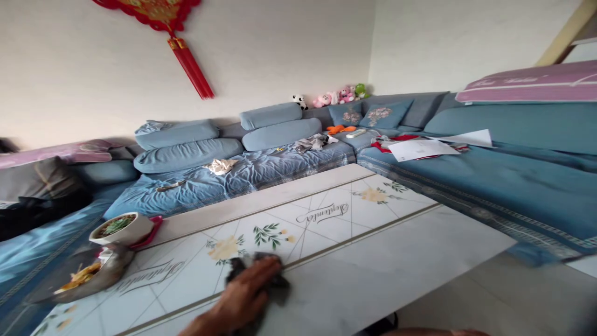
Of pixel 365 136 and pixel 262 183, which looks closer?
pixel 262 183

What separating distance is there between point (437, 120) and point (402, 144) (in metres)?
0.537

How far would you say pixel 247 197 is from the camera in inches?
27.59

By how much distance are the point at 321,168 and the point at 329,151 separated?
0.609 feet

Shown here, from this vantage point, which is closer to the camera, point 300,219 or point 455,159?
point 300,219

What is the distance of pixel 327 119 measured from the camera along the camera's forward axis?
1.673 metres

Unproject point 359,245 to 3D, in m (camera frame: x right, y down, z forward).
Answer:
(0.196, 0.303, 0.421)

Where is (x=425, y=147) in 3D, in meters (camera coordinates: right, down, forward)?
(0.823, -0.159, 0.894)

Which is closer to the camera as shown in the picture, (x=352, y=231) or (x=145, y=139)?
(x=352, y=231)

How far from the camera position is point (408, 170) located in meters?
0.898

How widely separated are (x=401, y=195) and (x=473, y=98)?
1.094 m

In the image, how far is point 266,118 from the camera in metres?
1.419

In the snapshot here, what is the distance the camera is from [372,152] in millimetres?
1091

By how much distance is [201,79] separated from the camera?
125.7 centimetres

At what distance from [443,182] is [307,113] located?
4.528 feet

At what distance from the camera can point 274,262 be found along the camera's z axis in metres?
0.410

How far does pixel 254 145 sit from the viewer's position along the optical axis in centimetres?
148.0

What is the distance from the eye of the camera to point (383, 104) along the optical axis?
1.519 meters

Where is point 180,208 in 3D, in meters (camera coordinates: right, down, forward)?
(-0.777, 0.381, 1.016)

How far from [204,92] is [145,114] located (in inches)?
23.78

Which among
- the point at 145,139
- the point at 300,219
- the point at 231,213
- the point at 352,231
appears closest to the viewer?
the point at 352,231

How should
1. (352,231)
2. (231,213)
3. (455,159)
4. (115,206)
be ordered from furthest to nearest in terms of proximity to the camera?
(115,206) > (455,159) > (231,213) > (352,231)

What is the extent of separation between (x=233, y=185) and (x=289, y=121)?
3.222ft
